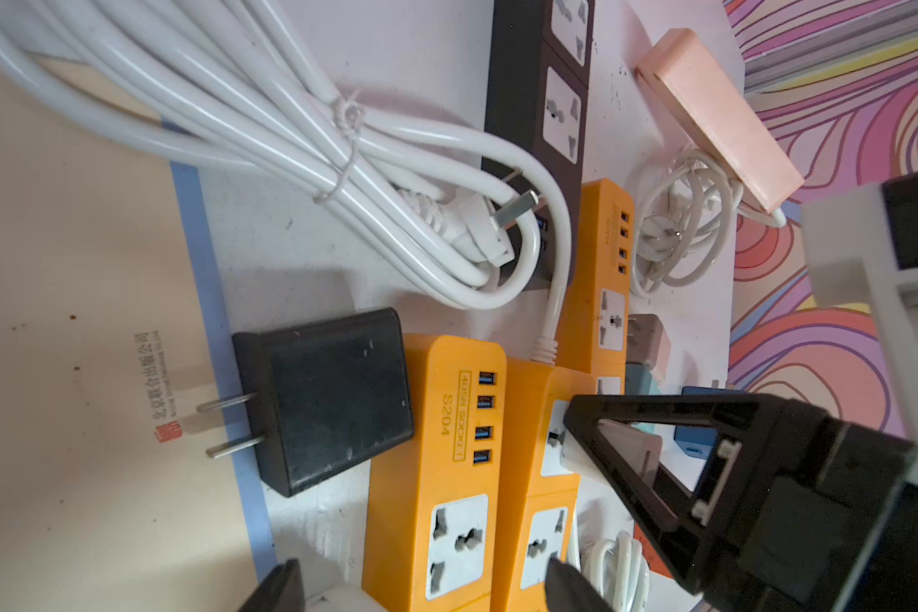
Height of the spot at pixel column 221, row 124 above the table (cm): 2.6
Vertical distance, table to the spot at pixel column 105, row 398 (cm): 0.0
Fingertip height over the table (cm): 7.2
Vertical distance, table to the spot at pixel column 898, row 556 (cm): 14.7
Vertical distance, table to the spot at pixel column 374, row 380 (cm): 2.4
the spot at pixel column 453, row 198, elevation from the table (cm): 2.5
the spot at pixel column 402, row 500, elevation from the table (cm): 1.9
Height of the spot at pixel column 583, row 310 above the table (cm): 2.3
